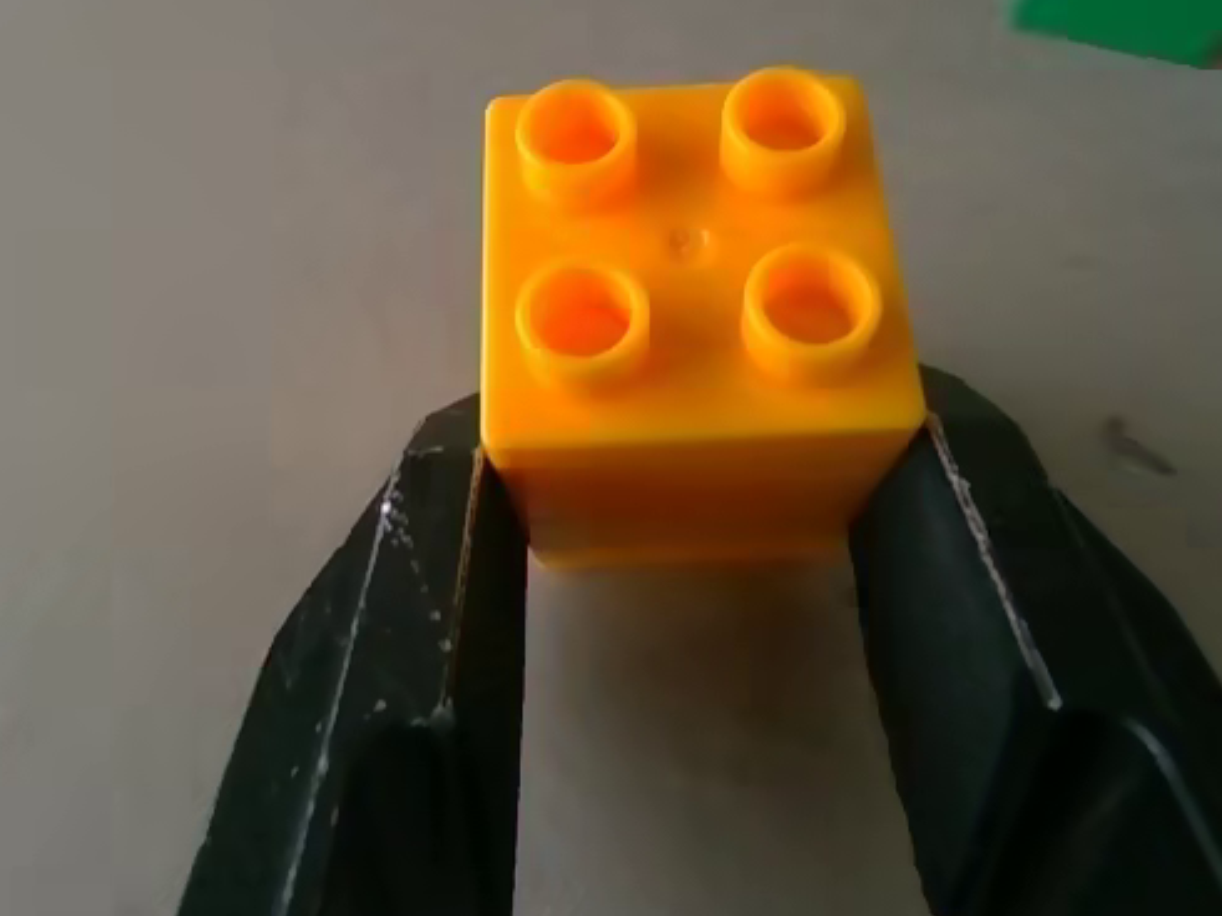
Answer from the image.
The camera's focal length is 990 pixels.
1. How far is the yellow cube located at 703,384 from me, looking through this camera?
7.4 cm.
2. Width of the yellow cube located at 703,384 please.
3.3 cm.
